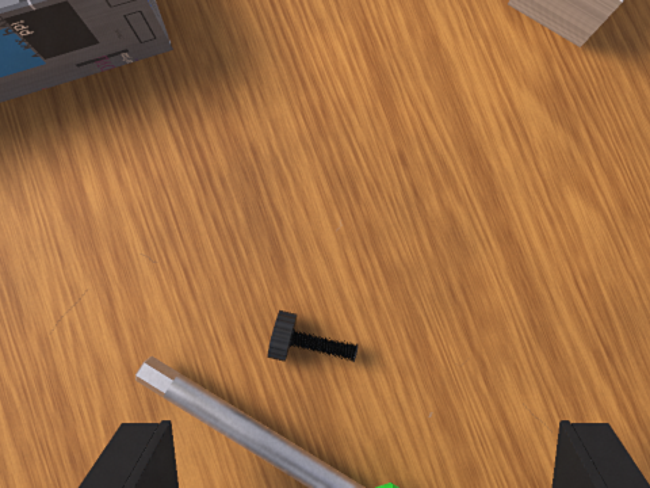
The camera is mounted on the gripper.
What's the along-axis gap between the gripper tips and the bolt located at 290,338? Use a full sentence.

The gripper's remaining advance to be level with the bolt located at 290,338 is 37 millimetres.

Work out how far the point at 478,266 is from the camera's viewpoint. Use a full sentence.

Along the camera's viewing axis, the point at 478,266 is 189 millimetres out.

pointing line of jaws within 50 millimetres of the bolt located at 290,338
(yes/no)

Yes.

